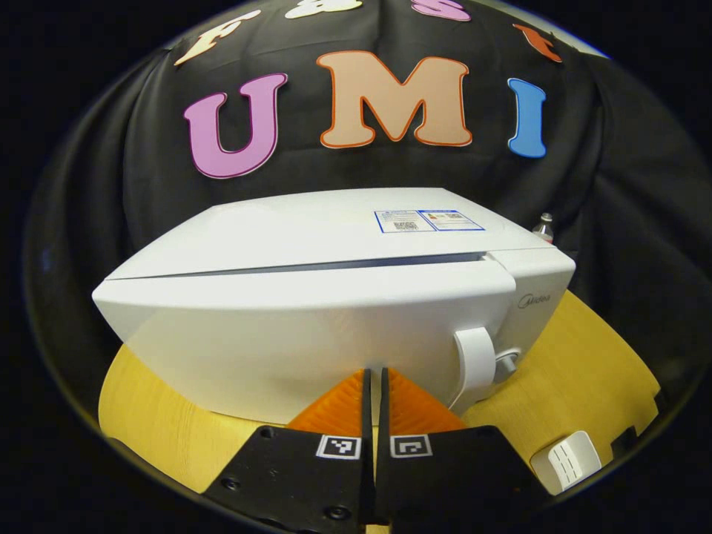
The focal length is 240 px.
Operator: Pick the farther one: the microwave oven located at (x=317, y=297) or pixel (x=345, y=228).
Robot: Pixel (x=345, y=228).
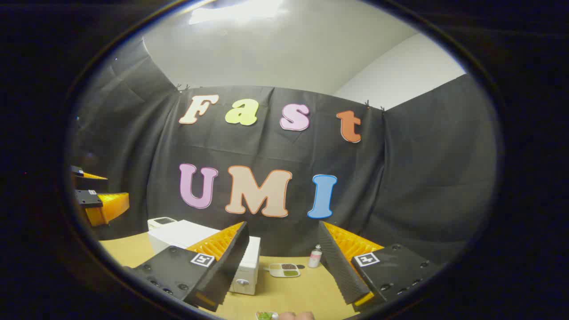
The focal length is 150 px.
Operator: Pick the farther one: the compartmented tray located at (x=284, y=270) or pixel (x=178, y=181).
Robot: Pixel (x=178, y=181).
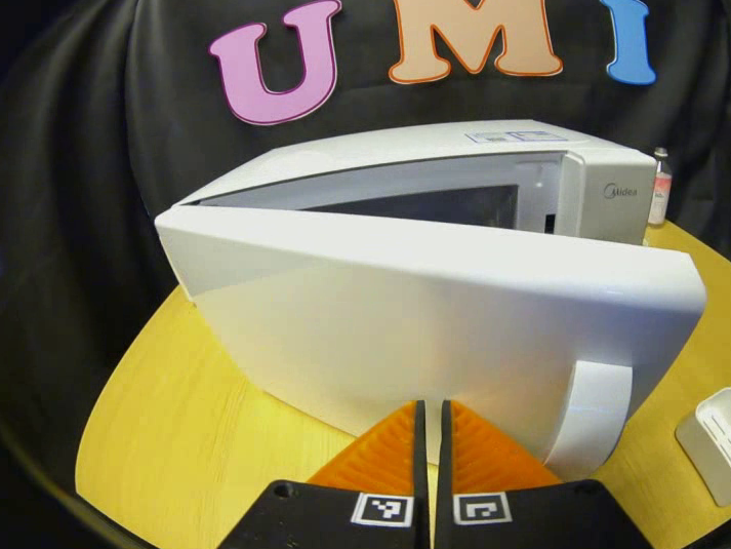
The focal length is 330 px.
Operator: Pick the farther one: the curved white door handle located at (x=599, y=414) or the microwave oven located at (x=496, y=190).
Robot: The microwave oven.
